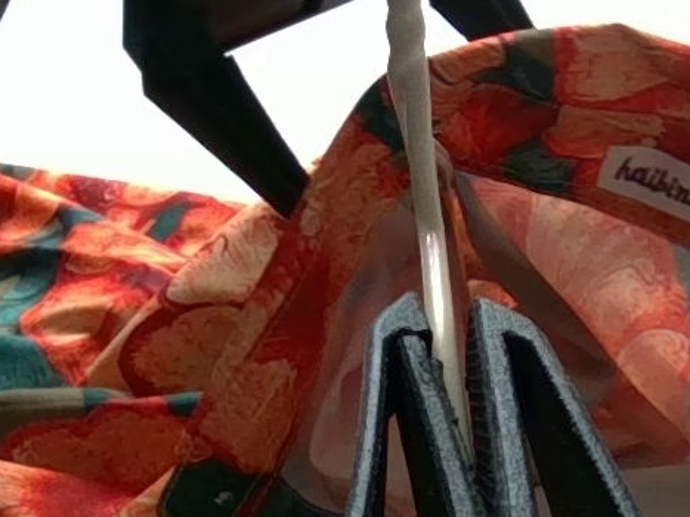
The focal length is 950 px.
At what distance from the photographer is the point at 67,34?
0.665m

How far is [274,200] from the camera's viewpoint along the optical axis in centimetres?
27.3

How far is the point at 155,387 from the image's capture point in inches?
12.77

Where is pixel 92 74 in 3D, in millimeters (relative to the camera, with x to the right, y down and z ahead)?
(-154, -110, 603)

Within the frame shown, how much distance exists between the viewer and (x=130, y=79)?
58.4 cm

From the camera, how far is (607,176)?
0.230m

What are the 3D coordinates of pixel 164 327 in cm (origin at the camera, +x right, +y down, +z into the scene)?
(-6.2, 2.4, 33.0)

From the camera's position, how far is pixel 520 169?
0.753ft

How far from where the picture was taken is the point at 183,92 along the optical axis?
26.8 cm

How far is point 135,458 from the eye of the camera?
301 mm

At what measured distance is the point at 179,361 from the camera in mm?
327

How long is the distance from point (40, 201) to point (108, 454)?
0.177 meters

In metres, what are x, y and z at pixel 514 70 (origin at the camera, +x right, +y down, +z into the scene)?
(0.039, -0.042, 0.221)
